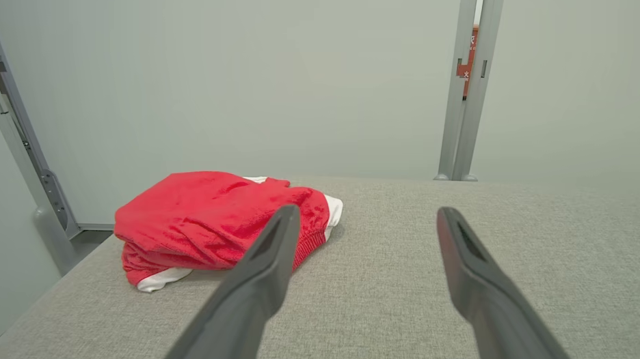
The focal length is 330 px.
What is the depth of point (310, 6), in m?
0.644
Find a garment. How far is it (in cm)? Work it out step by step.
Position in the image: (189, 226)
Opposite edges: (121, 239), (342, 204)
Span in the image = sqrt((342 - 121)^2 + (239 - 204)^2) = 224 px
Real span: about 19.5 cm
Depth = focal length * real span / span in the image = 330 * 19.5 / 224 = 28.7 cm
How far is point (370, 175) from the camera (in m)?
0.809
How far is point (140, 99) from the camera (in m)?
0.734
